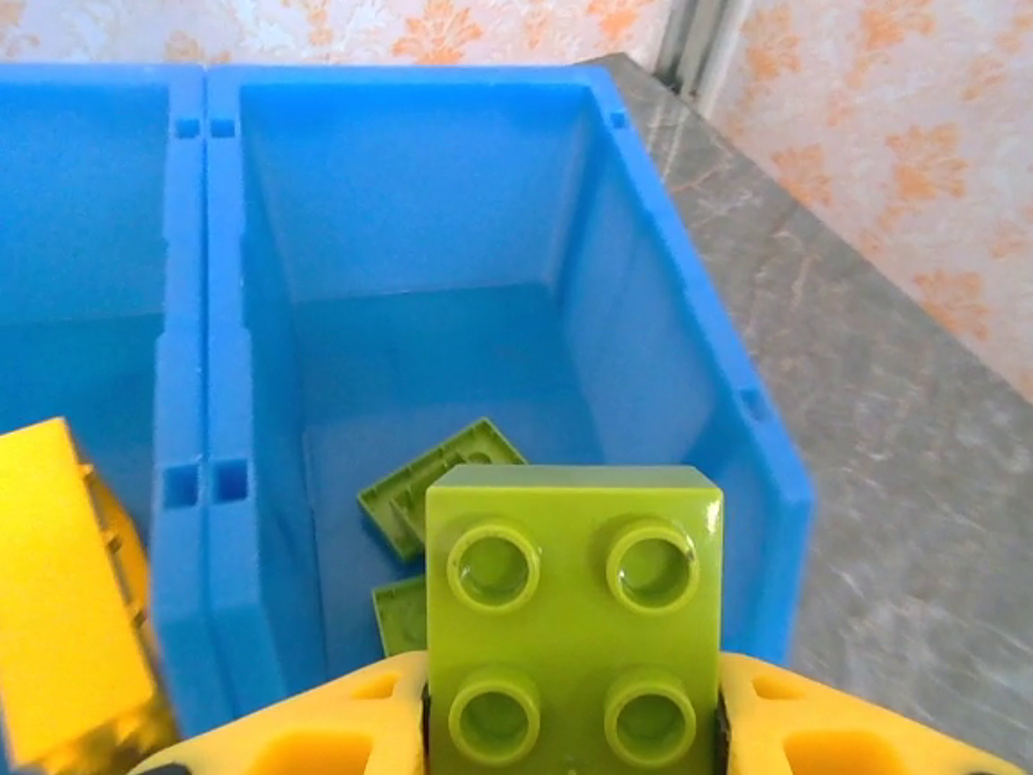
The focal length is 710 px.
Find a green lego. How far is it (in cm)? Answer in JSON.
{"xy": [576, 574], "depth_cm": 7.4}
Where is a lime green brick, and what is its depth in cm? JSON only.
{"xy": [400, 601], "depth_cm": 25.4}
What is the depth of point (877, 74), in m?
0.437
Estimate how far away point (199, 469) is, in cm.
16.6
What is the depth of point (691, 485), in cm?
7.7
